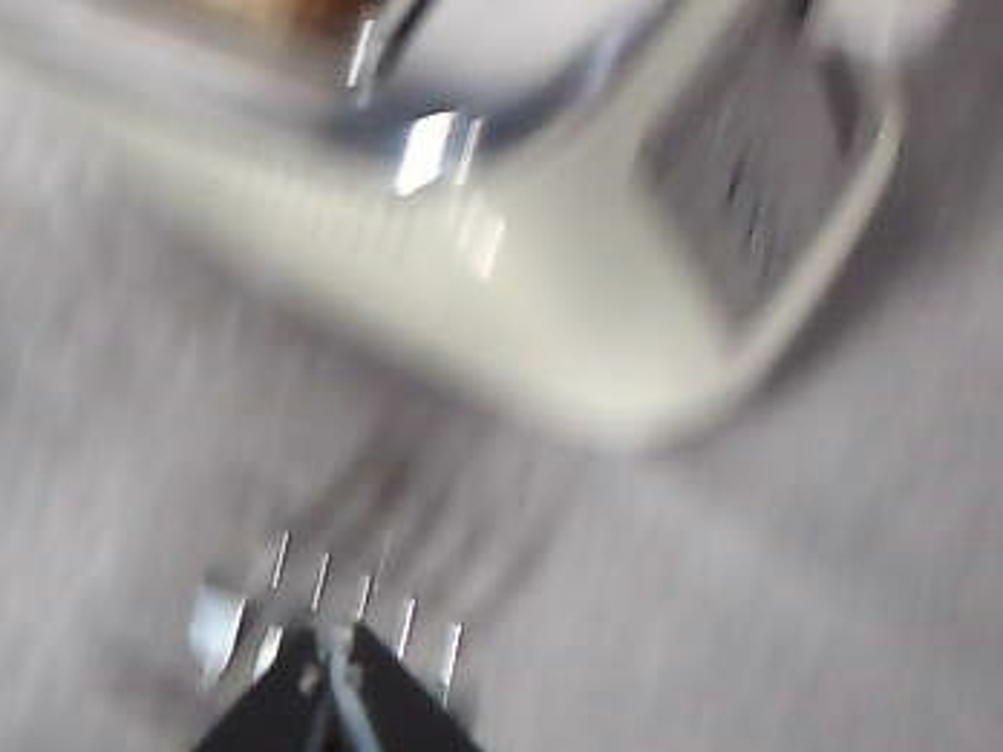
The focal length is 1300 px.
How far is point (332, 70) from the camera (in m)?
0.280
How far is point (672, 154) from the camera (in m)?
0.283
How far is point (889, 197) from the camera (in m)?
0.403
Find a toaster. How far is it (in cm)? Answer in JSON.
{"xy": [583, 162], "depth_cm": 26.8}
